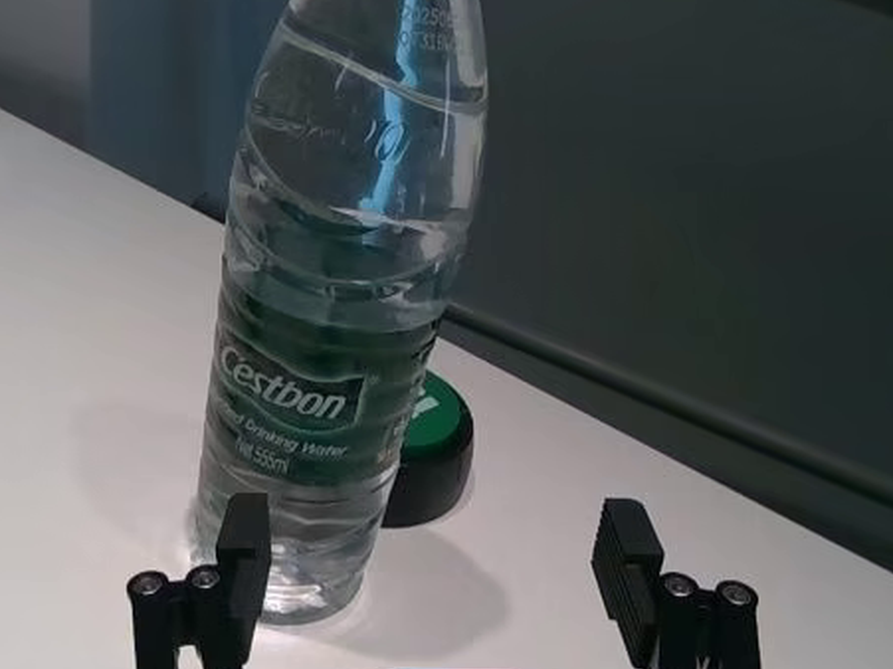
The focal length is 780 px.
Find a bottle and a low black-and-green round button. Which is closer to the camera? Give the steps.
Bottle: pixel (353, 187), depth ≈ 17.8 cm
Low black-and-green round button: pixel (438, 448), depth ≈ 33.2 cm
Compare the depths: 17.8 < 33.2
Closer to the camera: bottle
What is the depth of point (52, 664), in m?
0.248
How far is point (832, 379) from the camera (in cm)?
57.2
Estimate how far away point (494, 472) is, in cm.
38.3
